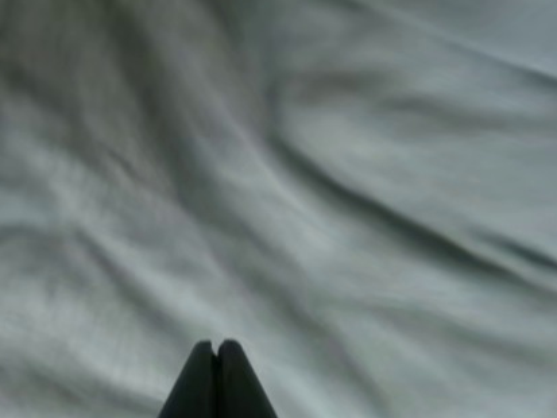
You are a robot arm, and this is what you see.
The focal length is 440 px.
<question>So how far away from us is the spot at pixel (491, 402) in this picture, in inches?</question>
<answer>around 6.2 inches</answer>
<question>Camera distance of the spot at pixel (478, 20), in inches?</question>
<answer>around 5.2 inches</answer>
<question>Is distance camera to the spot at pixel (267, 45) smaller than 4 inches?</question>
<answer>nope</answer>
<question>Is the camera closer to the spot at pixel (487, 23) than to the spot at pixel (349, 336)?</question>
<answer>yep</answer>
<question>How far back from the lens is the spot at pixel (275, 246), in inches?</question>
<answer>around 5.8 inches</answer>
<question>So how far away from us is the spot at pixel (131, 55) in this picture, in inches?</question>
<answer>around 5.3 inches</answer>
